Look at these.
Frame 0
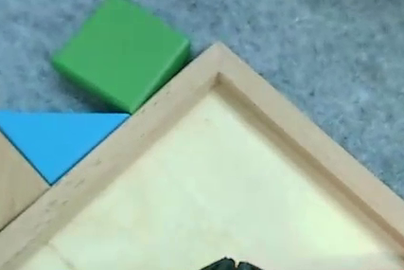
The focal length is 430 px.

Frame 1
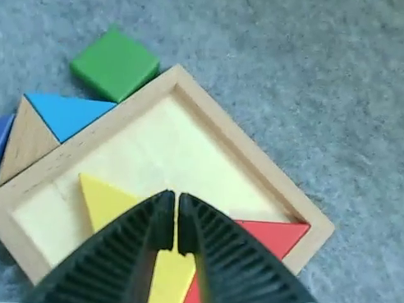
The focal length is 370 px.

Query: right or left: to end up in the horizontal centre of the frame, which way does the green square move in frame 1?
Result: right
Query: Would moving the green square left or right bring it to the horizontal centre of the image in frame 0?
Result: right
